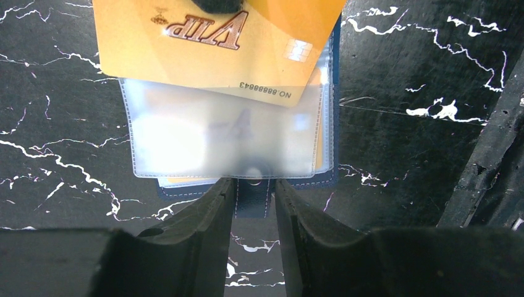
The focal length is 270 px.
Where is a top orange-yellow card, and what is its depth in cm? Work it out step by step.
Location: (245, 54)
Opposite edges: (99, 53), (320, 53)
Size in the image = 320 - 99 = 221 px
Physical size ≈ 8.5 cm
Depth = focal length × physical size / size in the image = 270 × 8.5 / 221 = 10.4 cm
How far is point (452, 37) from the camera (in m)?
0.124
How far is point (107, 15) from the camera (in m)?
0.089
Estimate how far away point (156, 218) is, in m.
0.168
